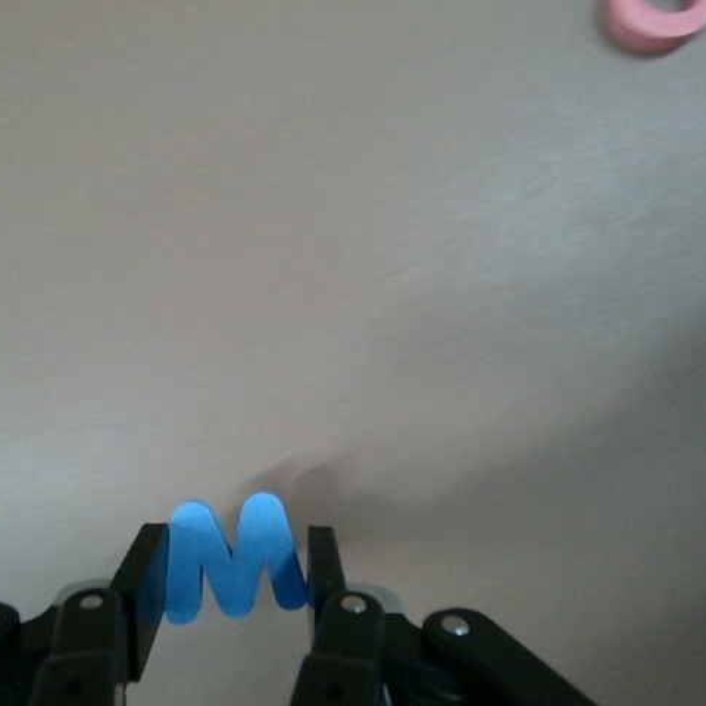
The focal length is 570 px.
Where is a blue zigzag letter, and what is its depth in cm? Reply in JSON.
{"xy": [200, 550], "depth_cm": 14.9}
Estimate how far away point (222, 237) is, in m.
0.197
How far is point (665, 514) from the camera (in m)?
0.174
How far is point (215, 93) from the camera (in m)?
0.200
